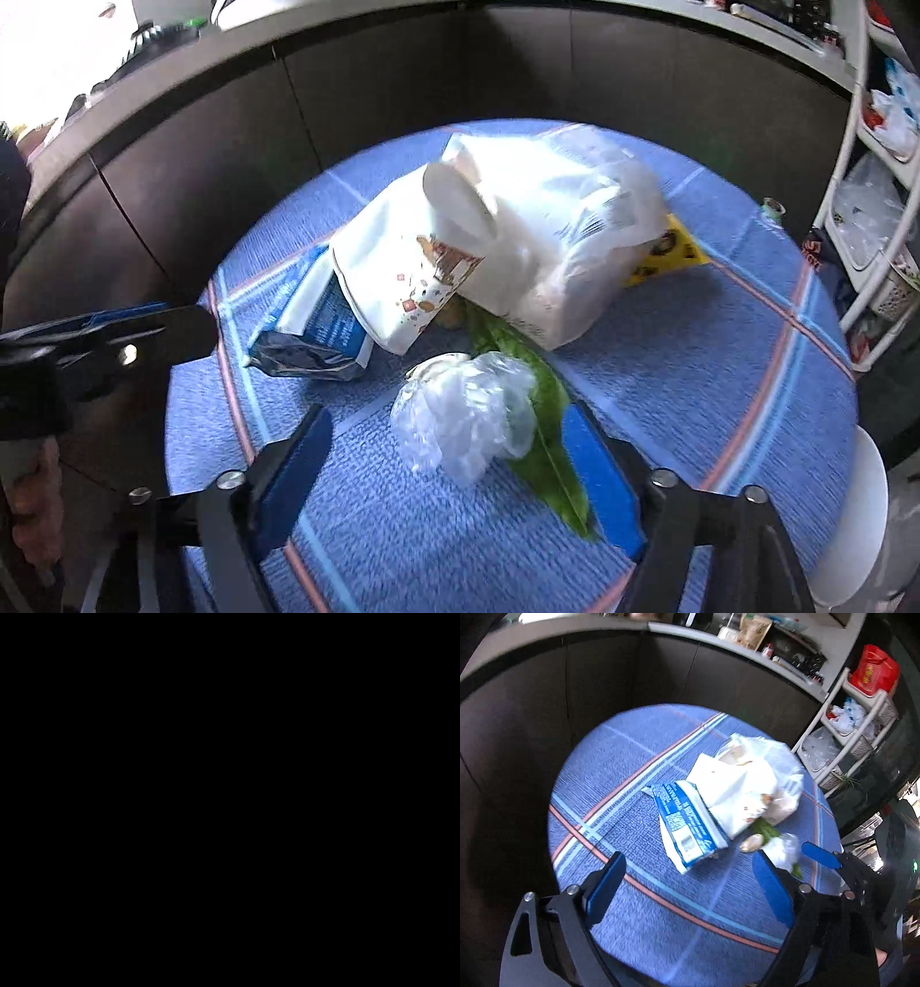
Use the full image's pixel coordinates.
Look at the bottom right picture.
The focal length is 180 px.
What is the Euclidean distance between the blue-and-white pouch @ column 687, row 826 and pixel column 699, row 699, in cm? approximately 105.4 centimeters
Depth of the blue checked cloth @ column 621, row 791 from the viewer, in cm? approximately 21.8 centimeters
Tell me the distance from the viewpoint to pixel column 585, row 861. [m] approximately 0.155 meters
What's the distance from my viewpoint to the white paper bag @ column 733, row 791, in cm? approximately 19.1 centimeters
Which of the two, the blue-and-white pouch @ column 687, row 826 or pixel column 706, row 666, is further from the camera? pixel column 706, row 666
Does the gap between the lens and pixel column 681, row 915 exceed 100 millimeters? yes
